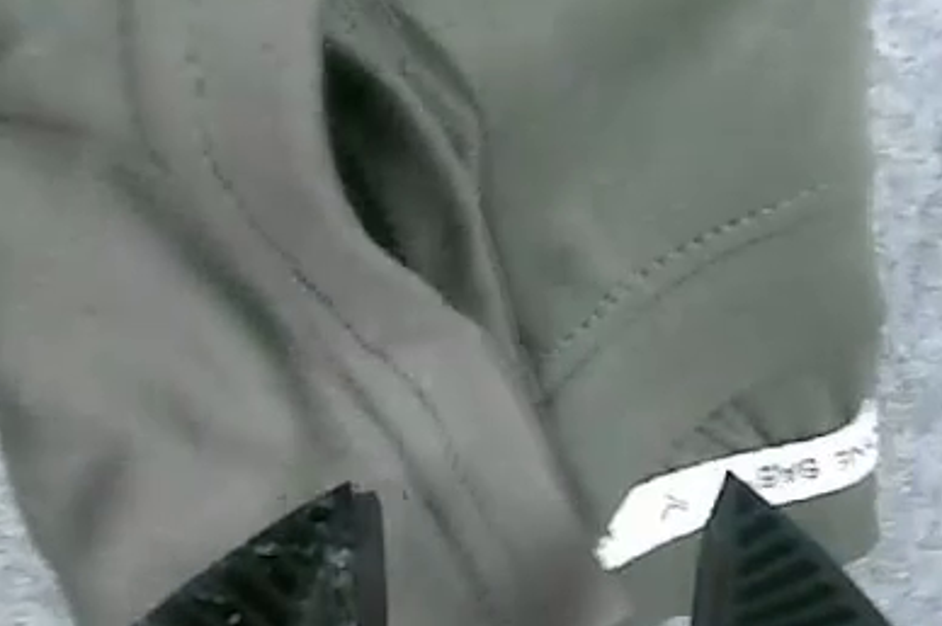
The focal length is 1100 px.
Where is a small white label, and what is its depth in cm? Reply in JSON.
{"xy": [666, 505], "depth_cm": 16.8}
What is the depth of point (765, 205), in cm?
15.7
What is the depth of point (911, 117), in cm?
16.5
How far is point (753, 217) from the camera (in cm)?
15.7
